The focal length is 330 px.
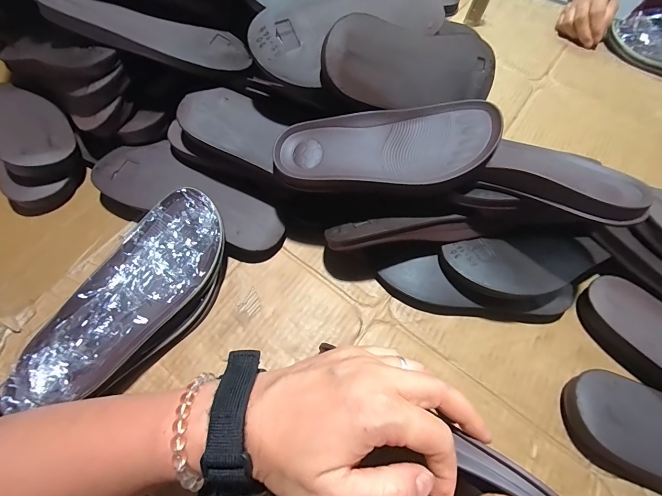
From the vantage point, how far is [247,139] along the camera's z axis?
12.80 inches

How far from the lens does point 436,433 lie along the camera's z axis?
17.9 cm

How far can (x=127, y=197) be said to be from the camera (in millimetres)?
337

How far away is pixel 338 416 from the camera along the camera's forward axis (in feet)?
0.57

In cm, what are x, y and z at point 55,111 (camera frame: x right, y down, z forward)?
(-32.3, -16.1, 36.4)

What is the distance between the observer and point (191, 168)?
1.137ft

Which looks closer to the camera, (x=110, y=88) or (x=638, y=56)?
(x=110, y=88)

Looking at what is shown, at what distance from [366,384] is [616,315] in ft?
0.92

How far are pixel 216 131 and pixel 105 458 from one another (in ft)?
0.90

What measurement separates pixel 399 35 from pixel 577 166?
20.0 cm

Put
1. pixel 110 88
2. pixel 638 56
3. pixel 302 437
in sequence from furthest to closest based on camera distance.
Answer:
pixel 638 56
pixel 110 88
pixel 302 437

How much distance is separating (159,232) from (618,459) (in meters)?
0.43

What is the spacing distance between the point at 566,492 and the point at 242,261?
34.1cm

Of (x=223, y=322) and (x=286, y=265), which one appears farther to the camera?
(x=286, y=265)

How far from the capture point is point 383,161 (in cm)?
30.1

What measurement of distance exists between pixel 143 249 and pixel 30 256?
0.425 feet

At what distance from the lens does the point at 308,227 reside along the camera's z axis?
0.36m

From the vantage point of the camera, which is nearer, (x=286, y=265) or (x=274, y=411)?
(x=274, y=411)

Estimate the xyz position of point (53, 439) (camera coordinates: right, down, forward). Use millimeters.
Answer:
(-168, 115, 196)

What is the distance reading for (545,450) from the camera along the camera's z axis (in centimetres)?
28.9

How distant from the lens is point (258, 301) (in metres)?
0.33

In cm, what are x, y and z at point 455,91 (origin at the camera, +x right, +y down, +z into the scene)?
(12.7, -16.1, 33.3)

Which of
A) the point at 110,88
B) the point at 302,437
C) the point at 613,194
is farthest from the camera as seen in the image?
the point at 110,88
